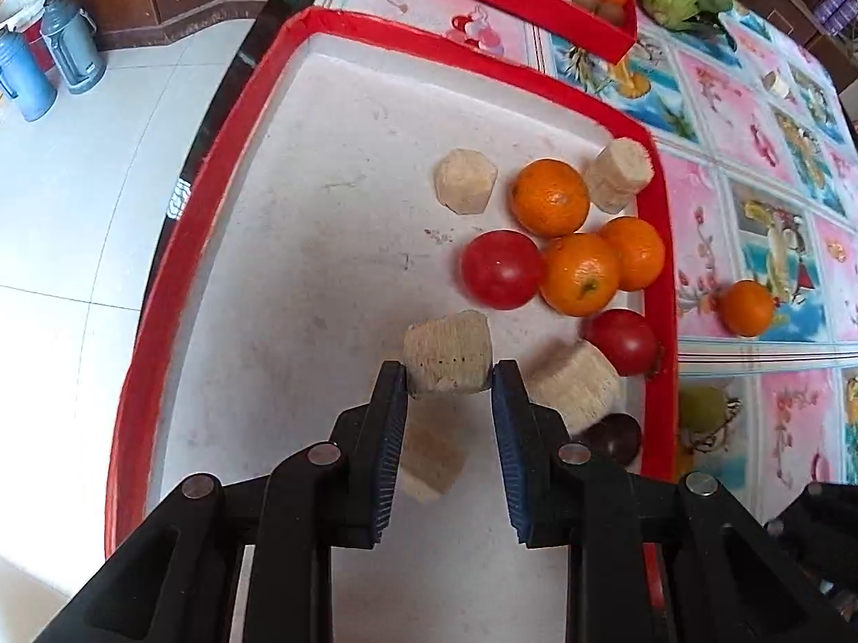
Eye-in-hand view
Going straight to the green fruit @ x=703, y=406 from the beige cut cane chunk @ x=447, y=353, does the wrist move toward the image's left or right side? Right
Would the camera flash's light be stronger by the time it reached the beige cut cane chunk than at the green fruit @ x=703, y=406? Yes
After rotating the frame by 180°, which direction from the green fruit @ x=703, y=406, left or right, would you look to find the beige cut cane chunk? Right
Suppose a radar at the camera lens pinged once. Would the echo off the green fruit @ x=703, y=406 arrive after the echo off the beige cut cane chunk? Yes
